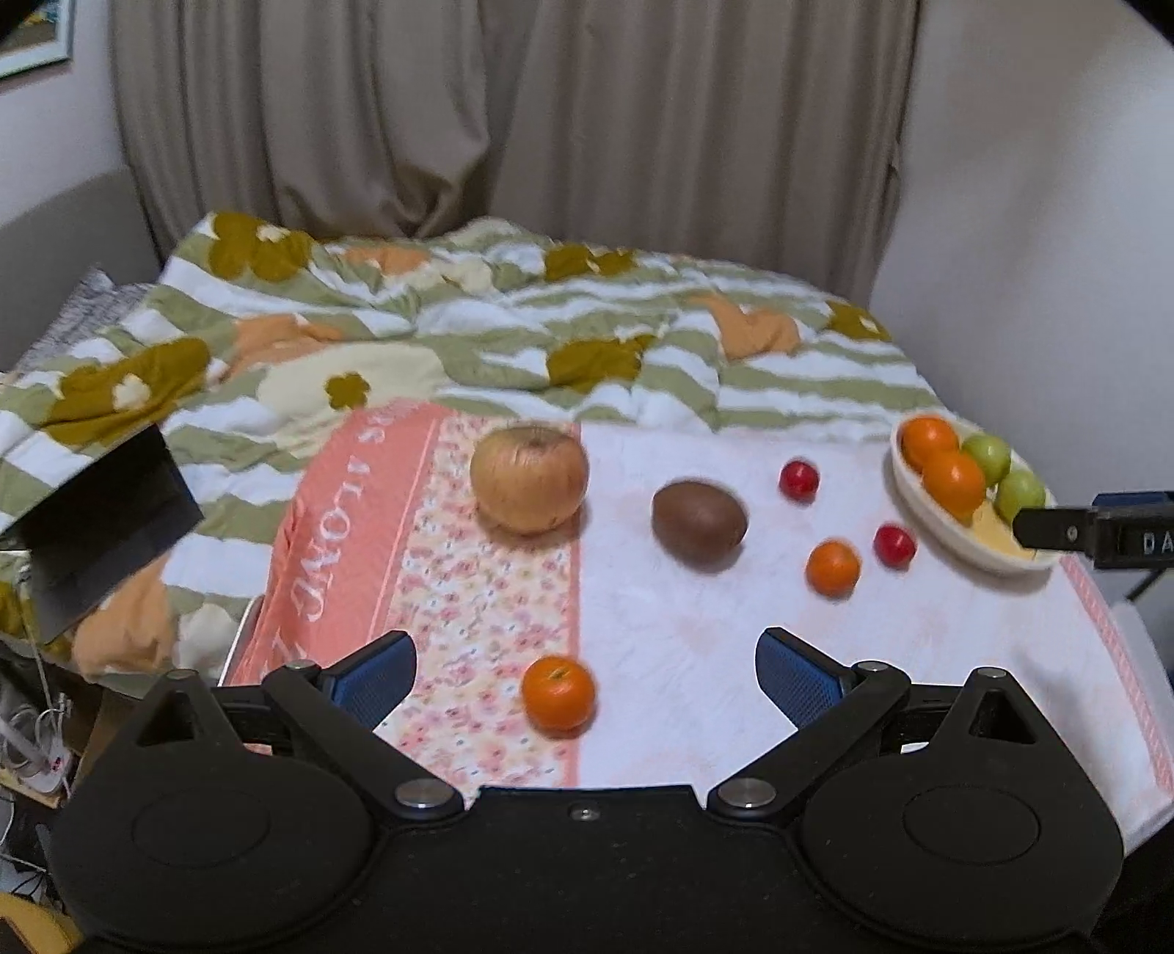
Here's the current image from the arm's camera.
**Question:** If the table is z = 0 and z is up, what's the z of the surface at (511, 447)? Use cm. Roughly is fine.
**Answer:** 6 cm.

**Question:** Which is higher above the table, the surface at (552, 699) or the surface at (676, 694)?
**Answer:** The surface at (552, 699).

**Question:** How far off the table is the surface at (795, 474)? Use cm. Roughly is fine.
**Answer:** 2 cm.

